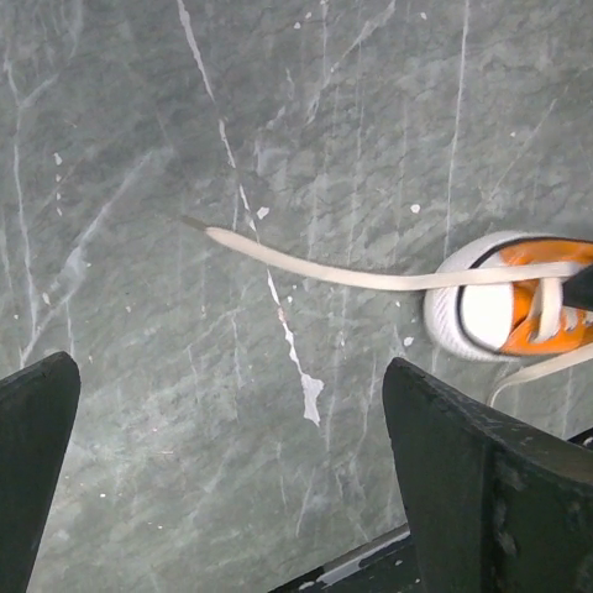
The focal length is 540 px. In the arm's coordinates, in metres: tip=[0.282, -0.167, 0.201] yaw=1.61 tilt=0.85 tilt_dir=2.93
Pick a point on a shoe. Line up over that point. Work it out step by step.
Shoe: pixel (497, 318)
Going straight down, the gripper lands at: (158, 306)
Error right in the picture ≈ 0.213 m
Error up in the picture ≈ -0.006 m
Picture right, in the arm's axes = (cos(yaw), sin(yaw)) = (cos(1.61), sin(1.61)) = (-0.039, 0.999)
Picture up, in the arm's axes = (-sin(yaw), cos(yaw)) = (-0.999, -0.039)
Move = error right × picture right + error up × picture up = 0.213 × (-0.039, 0.999) + (-0.006) × (-0.999, -0.039) = (-0.002, 0.213) m
Goal = tip + move = (0.282, -0.167) + (-0.002, 0.213) = (0.280, 0.046) m
Distance to move = √((-0.002)² + 0.213²) = 0.213 m
Lined up before moving (within 0.02 m)? 0.213 ≥ 0.02, so no
